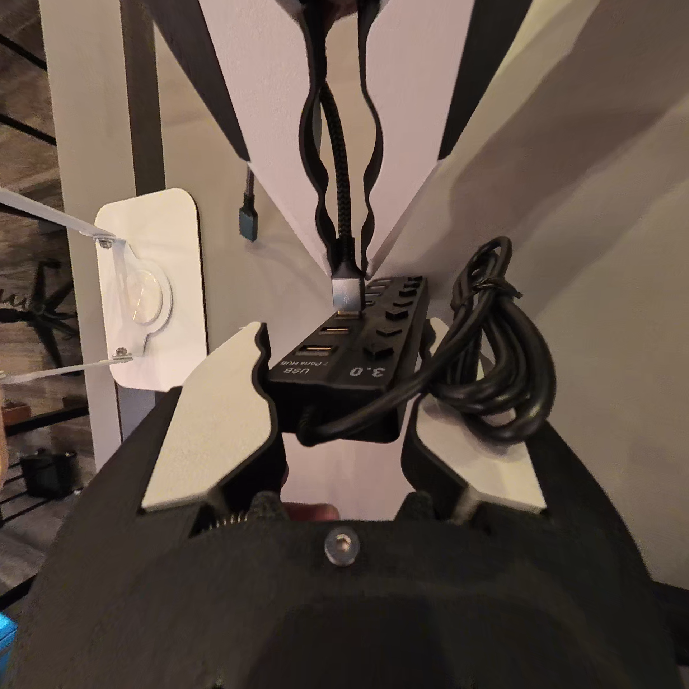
### I'm trying to figure out how much farther back the spot at (532, 239) is than the spot at (477, 41). Any idea in mm?
Looks like 136 millimeters.

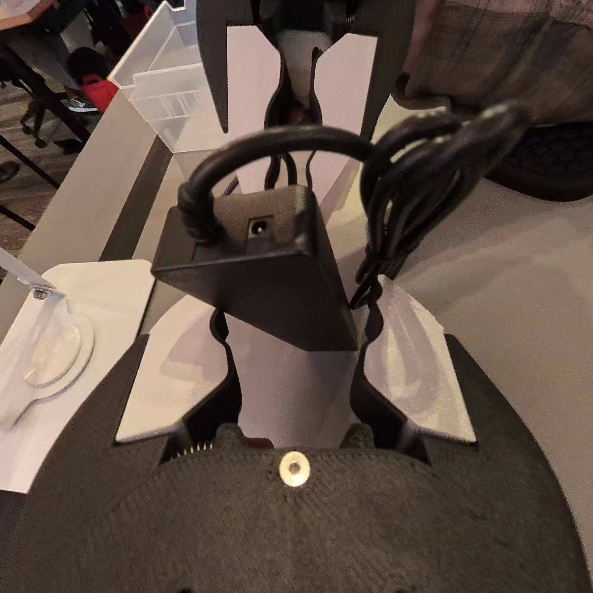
### I'm trying to figure out how much farther back the spot at (447, 231) is than the spot at (88, 548). Any idea in mm?
Looks like 206 millimeters.

